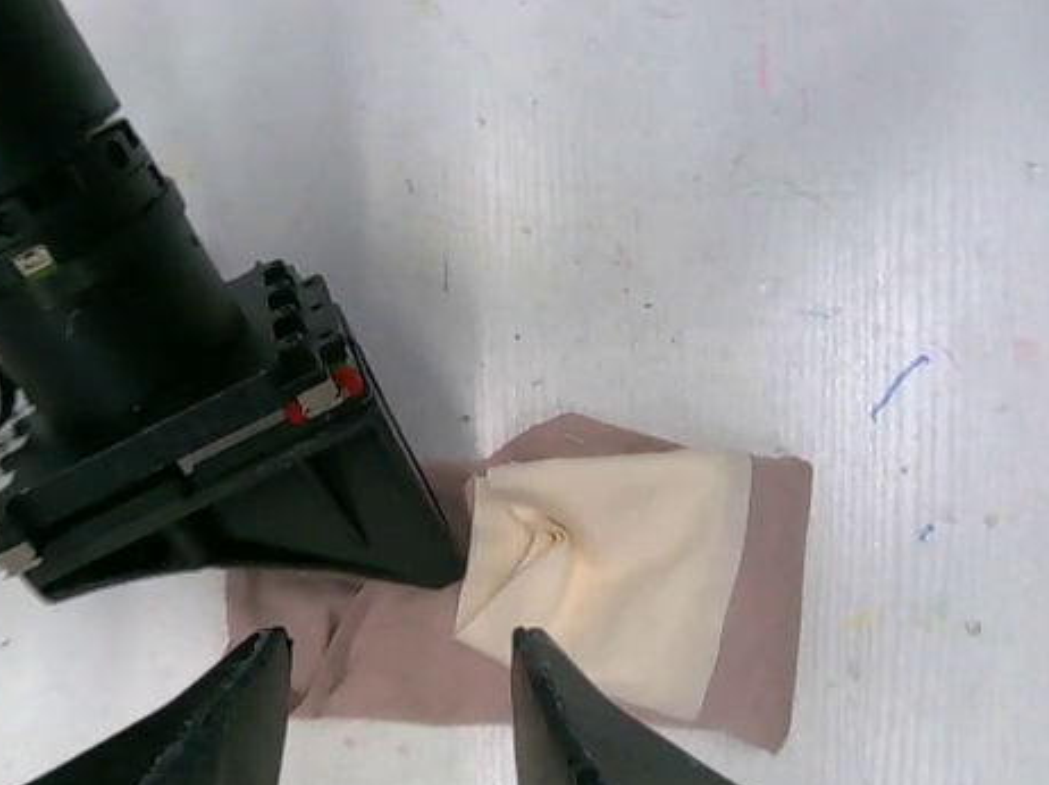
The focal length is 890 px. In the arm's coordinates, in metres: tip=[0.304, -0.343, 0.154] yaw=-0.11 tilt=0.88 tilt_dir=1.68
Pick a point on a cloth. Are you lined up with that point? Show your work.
Cloth: pixel (375, 647)
Where the gripper would land, going straight down: (525, 578)
Gap right in the picture ≈ -0.050 m
Gap up in the picture ≈ -0.024 m
Picture right, in the arm's axes = (cos(yaw), sin(yaw)) = (cos(-0.11), sin(-0.11)) = (0.994, -0.110)
Picture up, in the arm's axes = (-sin(yaw), cos(yaw)) = (0.110, 0.994)
Move = gap right * picture right + gap up * picture up = -0.050 * (0.994, -0.110) + (-0.024) * (0.110, 0.994) = (-0.052, -0.018) m
Goal = tip + move = (0.304, -0.343) + (-0.052, -0.018) = (0.252, -0.361) m
Distance to move = sqrt((-0.052)^2 + (-0.018)^2) = 0.055 m
Lined up (within 0.02 m)? 0.055 >= 0.02, so no
